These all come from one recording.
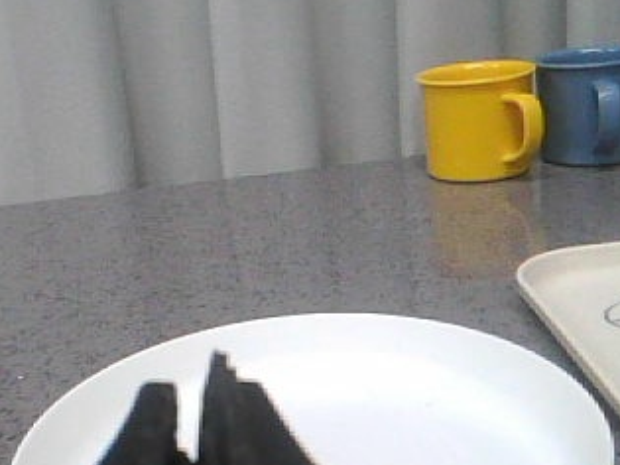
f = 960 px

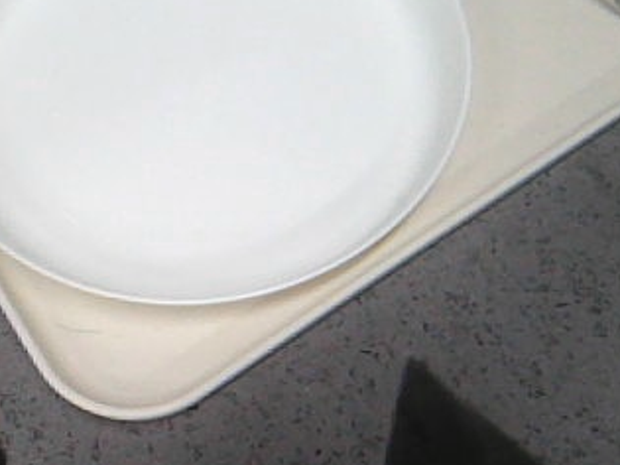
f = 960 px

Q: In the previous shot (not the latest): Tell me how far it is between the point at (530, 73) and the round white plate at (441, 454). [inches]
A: 14.1 in
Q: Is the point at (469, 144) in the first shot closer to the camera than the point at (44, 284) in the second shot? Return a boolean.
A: False
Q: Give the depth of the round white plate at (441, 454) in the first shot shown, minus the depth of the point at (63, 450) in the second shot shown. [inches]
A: 2.0 in
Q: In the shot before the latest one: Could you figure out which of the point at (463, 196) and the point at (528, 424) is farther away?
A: The point at (463, 196)
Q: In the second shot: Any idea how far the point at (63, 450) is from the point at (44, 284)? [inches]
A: 2.1 in
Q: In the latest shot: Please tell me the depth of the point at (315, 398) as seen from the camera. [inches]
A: 11.2 in
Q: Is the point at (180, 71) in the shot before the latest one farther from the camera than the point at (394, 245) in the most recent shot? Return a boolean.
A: True
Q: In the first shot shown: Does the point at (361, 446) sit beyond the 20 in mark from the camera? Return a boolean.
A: False
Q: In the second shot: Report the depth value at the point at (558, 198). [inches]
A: 12.5 in
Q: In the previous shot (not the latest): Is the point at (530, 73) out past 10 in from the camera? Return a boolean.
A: True
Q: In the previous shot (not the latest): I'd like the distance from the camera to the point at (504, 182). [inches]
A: 25.1 in
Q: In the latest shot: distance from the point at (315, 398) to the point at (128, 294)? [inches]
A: 2.5 in
